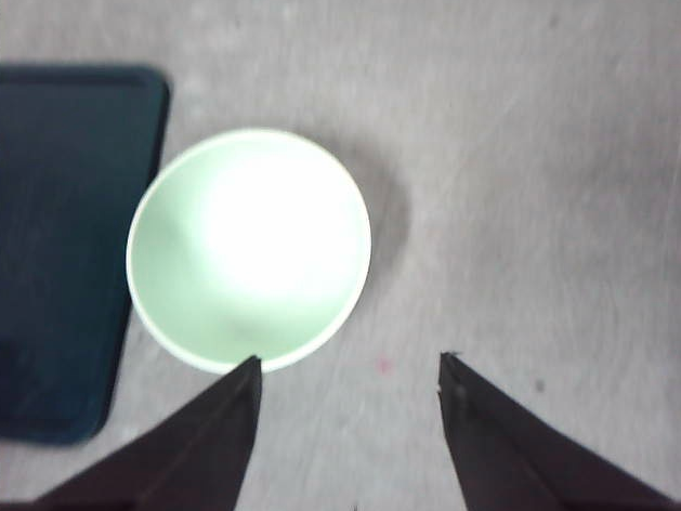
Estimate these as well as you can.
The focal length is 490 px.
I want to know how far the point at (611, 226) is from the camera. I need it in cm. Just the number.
29.7
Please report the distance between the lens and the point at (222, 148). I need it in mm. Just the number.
289
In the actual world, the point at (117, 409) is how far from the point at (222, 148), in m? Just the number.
0.177
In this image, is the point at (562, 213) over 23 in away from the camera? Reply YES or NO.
NO.
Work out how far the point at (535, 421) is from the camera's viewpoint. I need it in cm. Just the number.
8.9
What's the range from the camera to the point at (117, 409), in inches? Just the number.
12.3
